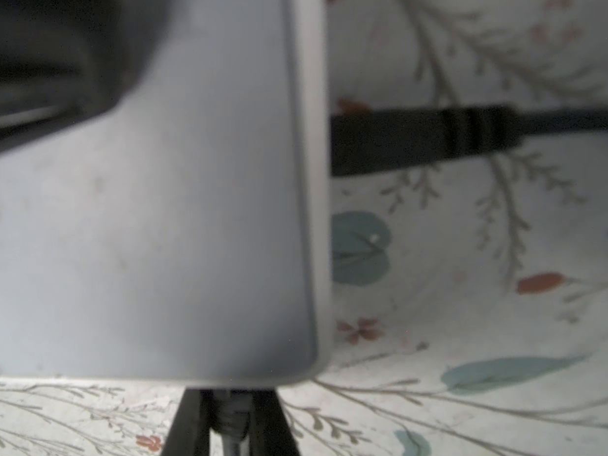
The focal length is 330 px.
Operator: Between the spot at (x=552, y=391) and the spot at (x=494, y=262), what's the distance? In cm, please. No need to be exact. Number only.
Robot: 5
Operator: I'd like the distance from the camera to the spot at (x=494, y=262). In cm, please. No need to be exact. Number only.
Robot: 8
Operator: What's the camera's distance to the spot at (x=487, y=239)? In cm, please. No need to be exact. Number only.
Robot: 7
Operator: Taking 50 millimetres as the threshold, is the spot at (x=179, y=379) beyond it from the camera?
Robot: yes
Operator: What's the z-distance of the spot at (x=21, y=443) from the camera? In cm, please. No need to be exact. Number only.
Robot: 13
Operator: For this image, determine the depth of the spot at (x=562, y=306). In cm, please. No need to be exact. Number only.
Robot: 9
